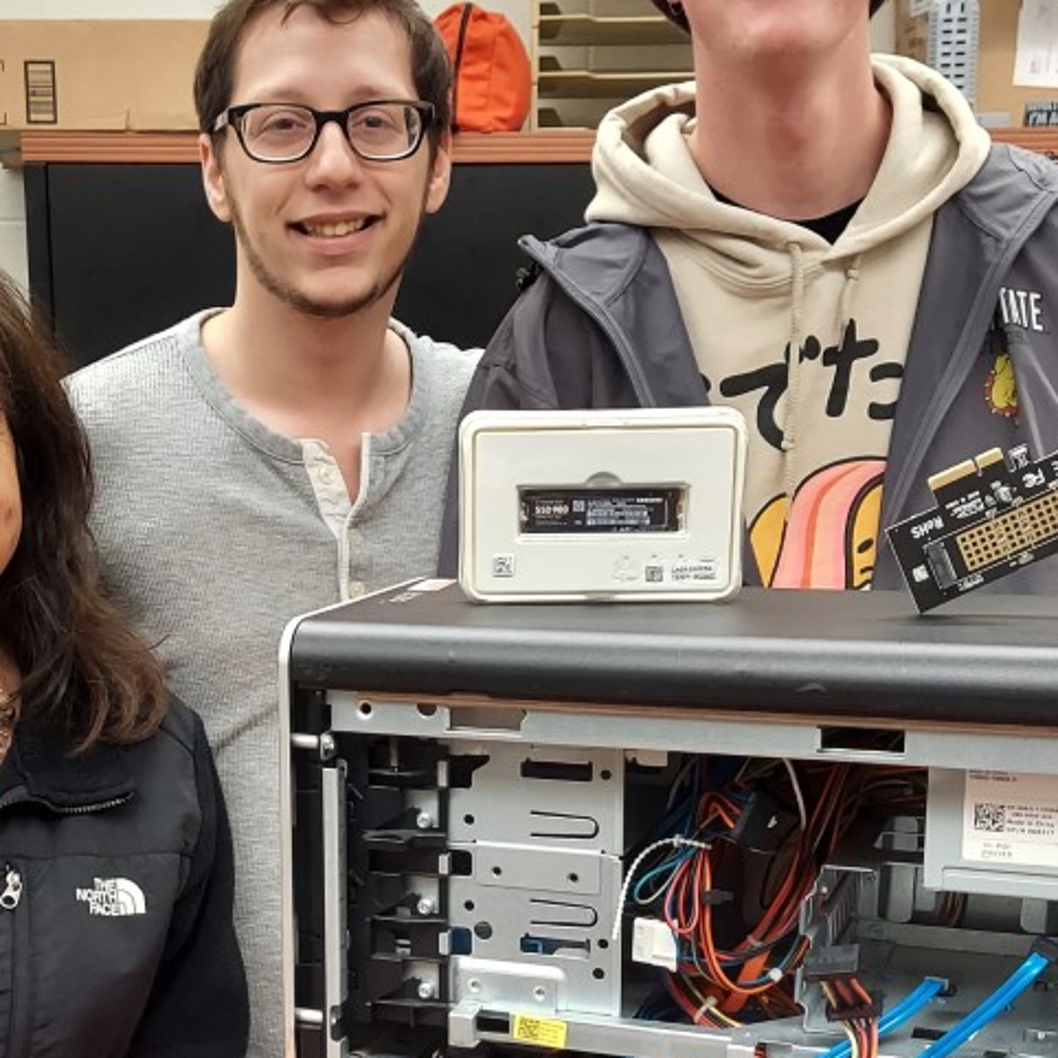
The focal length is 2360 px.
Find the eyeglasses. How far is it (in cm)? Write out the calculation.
Location: (308, 121)
Edges: (216, 126), (426, 128)
Span in pixels = sqrt((426 - 216)^2 + (128 - 126)^2) = 210 px
True span: about 13.5 cm
Distance = focal length * true span / span in pixels = 2360 * 13.5 / 210 = 151.7 cm
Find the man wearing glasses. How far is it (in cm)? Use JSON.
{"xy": [282, 455], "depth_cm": 153.5}
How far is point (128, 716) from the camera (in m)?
1.376
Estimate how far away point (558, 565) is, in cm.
104.8
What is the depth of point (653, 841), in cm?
105.1
